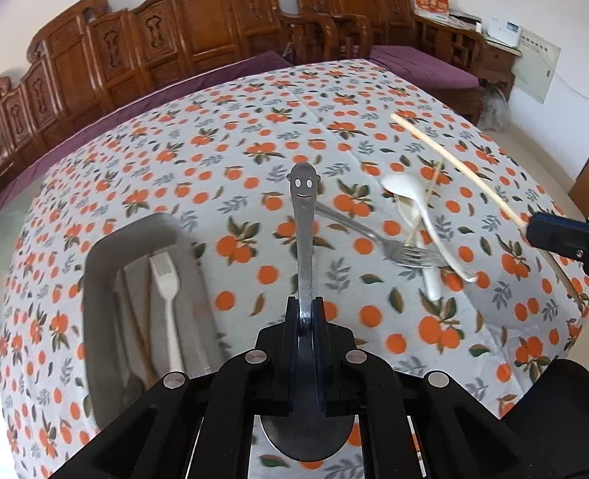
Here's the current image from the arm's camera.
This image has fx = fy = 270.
- What depth would a depth sensor at the camera report for point (x=123, y=347)?
- About 8.6 inches
- From this vantage point, how far off is point (x=190, y=245)?
- About 11.3 inches
- what depth is point (x=302, y=68) at
- About 23.7 inches
- camera to point (x=124, y=171) distance pls
- About 15.7 inches
- How far is it from point (x=123, y=347) over to point (x=150, y=94)?
- About 46.4 inches
